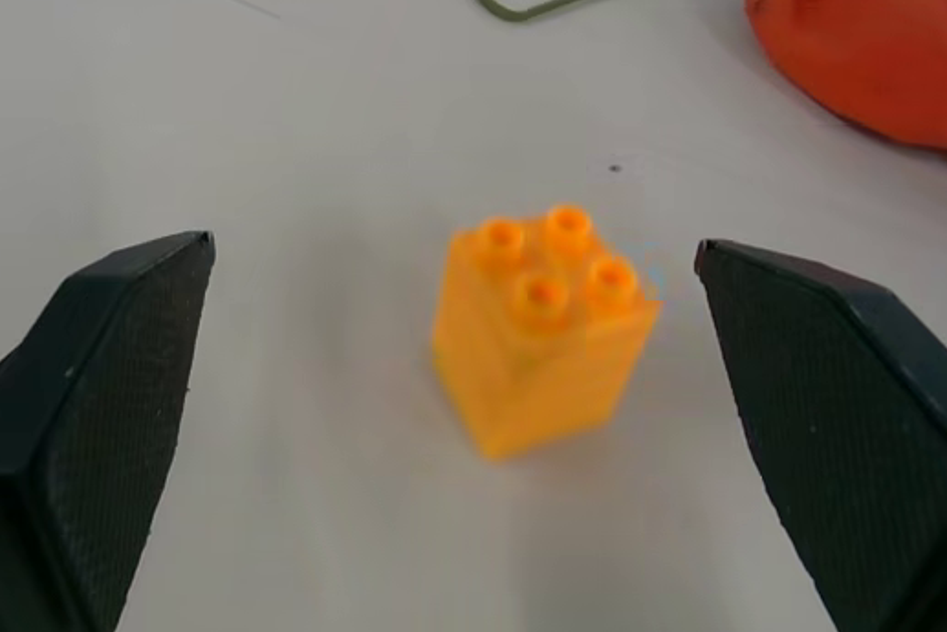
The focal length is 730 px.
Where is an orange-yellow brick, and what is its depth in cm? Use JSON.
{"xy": [546, 317], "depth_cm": 13.7}
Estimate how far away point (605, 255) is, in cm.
14.9
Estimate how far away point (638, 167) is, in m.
0.23
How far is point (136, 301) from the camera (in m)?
0.07
